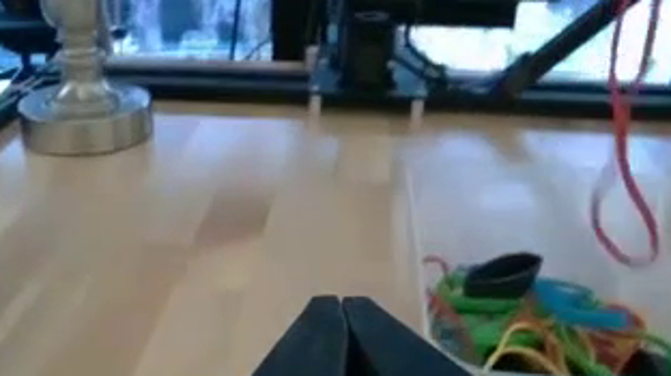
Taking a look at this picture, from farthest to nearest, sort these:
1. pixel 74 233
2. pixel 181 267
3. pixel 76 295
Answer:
pixel 74 233, pixel 181 267, pixel 76 295

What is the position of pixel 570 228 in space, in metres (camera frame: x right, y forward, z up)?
(0.171, 0.532, -0.031)

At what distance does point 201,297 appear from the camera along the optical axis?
421 mm

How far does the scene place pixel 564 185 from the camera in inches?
23.66

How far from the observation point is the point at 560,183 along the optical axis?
0.605 meters

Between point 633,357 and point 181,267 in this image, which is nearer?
point 633,357

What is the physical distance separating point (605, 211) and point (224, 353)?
0.334m

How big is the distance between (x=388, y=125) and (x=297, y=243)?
260 mm

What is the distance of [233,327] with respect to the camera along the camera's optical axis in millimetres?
395

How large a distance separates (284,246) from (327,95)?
0.295 m

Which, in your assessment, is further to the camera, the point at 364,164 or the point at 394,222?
the point at 364,164

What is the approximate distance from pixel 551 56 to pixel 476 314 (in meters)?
0.438

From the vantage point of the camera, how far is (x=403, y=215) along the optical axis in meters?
0.536

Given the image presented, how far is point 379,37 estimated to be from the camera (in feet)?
2.426

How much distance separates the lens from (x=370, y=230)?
0.512m

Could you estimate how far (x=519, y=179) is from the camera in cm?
60.6

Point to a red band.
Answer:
[622, 108]

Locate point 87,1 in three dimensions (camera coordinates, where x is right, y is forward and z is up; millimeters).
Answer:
(-221, 602, 166)
